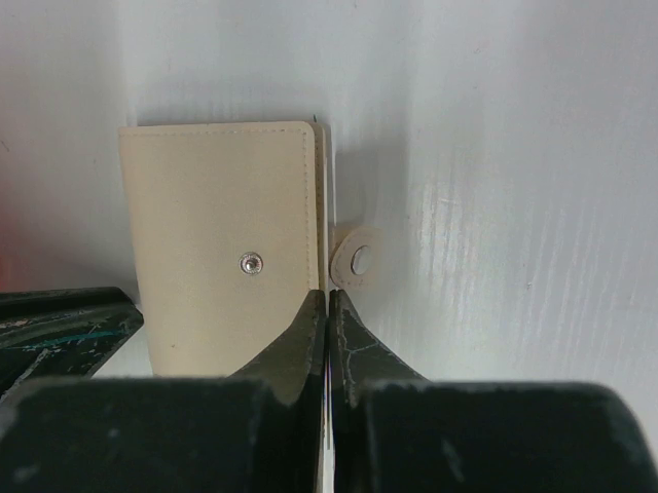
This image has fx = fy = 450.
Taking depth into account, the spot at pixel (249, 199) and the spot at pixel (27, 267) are 4 inches apart.
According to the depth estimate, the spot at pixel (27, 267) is 8 inches from the camera.
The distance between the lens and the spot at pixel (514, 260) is 7 inches.
